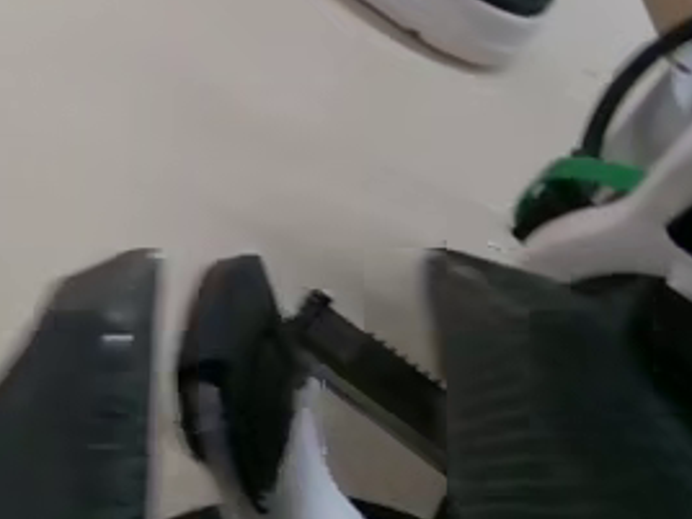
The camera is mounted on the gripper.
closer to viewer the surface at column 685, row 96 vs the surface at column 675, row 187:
surface at column 675, row 187
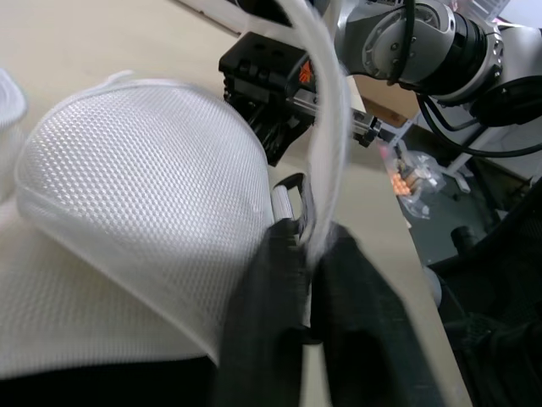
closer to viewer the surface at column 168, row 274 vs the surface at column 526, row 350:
surface at column 168, row 274
